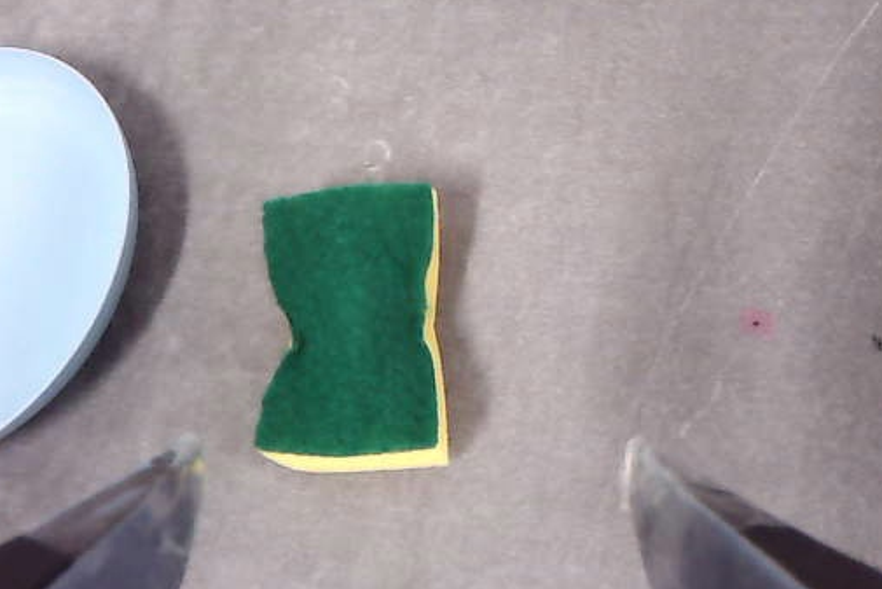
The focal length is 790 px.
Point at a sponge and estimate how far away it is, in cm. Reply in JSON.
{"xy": [355, 401], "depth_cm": 26.4}
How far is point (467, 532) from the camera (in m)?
0.277
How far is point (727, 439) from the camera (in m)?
0.263
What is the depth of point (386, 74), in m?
0.339
